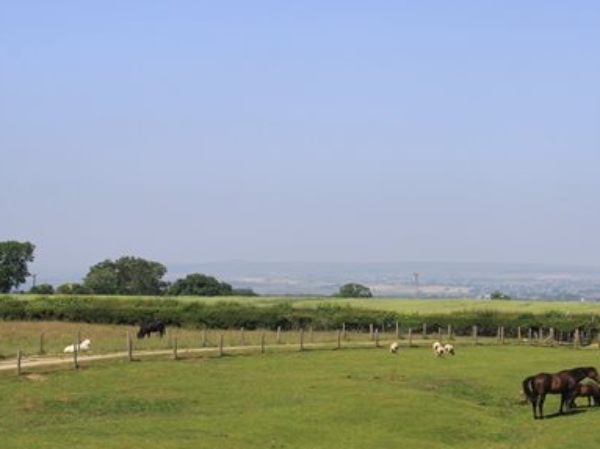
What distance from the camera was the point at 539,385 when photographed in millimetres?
37757

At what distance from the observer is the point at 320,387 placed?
43130 millimetres

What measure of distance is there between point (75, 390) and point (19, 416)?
664 cm

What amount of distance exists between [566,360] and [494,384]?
13.4 metres

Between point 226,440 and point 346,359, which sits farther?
point 346,359

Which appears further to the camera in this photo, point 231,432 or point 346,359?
point 346,359

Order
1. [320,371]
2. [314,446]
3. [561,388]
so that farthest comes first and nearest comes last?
[320,371] > [561,388] > [314,446]

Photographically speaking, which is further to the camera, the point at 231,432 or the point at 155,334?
the point at 155,334

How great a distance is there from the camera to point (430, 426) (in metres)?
34.5

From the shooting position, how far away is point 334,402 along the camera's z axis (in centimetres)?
3807

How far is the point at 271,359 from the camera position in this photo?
5681cm

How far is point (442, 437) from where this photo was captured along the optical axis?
33.3 metres

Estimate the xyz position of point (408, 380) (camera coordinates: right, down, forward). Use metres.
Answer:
(5.08, 7.36, 45.92)

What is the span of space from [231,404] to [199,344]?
25001 millimetres

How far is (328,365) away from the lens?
53376 mm

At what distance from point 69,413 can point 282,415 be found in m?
7.67

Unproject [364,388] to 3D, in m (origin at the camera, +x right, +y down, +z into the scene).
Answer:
(2.78, 7.10, 42.24)

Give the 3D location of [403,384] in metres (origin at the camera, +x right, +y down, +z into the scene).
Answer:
(4.72, 7.30, 44.65)

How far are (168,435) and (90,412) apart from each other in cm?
573

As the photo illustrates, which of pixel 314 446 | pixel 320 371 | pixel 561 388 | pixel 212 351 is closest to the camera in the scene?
pixel 314 446

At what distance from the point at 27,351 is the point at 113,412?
22544mm

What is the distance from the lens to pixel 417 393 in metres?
41.1

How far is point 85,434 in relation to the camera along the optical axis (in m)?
31.4
